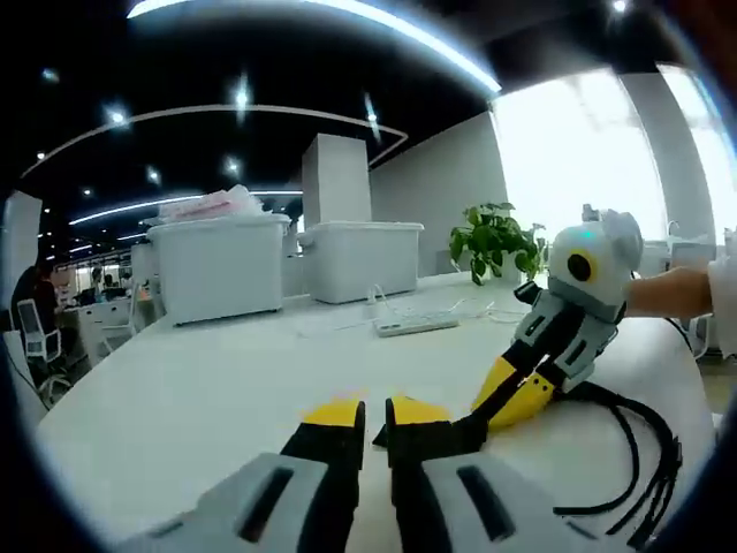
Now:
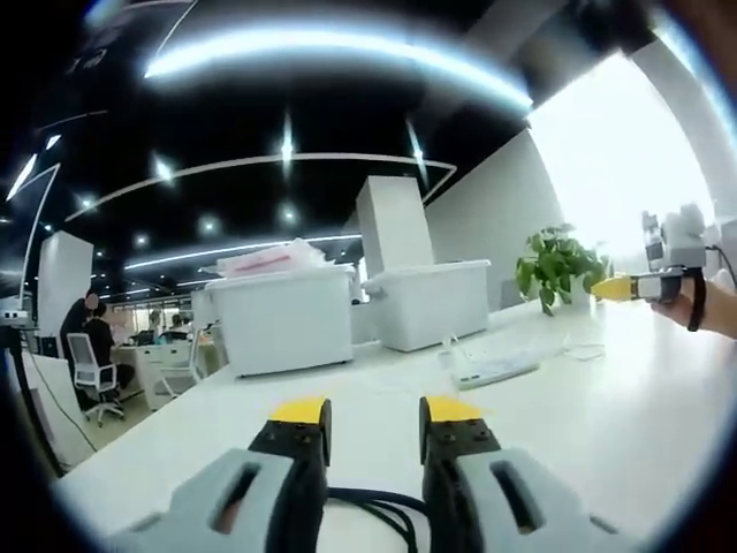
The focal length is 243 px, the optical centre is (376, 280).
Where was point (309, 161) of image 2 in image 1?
[262, 113]
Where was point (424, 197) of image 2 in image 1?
[371, 161]
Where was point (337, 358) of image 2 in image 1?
[268, 307]
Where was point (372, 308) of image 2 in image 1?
[305, 260]
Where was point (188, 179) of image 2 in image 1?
[142, 124]
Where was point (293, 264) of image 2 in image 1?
[232, 211]
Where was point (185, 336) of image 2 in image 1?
[125, 292]
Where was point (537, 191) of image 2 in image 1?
[486, 171]
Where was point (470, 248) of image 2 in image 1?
[410, 215]
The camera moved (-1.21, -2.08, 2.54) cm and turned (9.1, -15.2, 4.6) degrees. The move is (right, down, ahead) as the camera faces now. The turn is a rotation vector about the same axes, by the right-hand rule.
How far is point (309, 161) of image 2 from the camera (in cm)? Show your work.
Match in image 1: (262, 113)
Lens distortion: too large to triangulate
Estimated depth ≈ 294.7 cm
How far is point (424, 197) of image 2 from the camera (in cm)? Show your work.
Match in image 1: (371, 161)
Lens distortion: too large to triangulate
Estimated depth ≈ 430.1 cm
